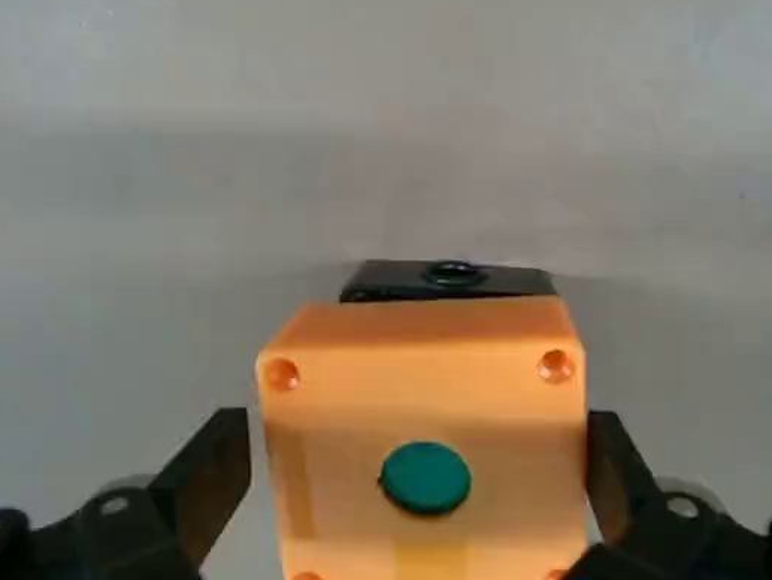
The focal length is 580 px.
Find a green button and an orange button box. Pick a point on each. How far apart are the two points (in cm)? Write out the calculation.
Green button: pixel (424, 477), depth ~ 13.4 cm
Orange button box: pixel (424, 438), depth ~ 13.2 cm
Gap across the image ~ 0.9 cm
Depth gap = 13.4 - 13.2 = 0.2 cm
Straight-line distance = sqrt(gap across the image**2 + depth gap**2) = sqrt(0.9**2 + 0.2**2) = 0.9 cm
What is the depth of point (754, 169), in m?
0.199
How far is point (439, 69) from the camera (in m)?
0.197
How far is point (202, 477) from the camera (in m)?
0.114
